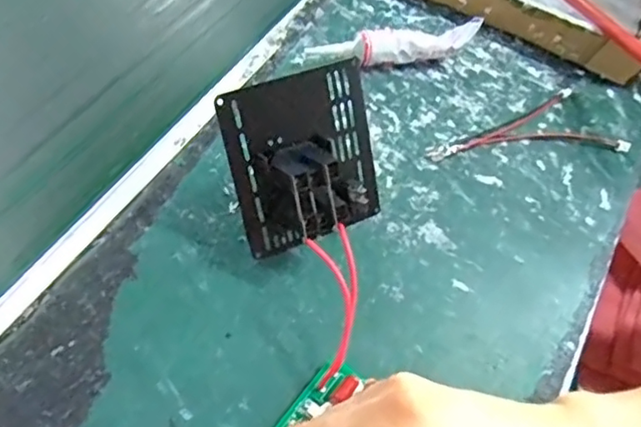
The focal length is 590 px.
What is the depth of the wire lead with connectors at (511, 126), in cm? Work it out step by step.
Edge pixels: (427, 153), (630, 144)
Physical size ≈ 14.7 cm
Apparent size = √((630 − 427)² + (153 − 144)²) = 203 px
Depth = focal length × physical size ÷ apparent size = 590 × 14.7 ÷ 203 = 42.7 cm
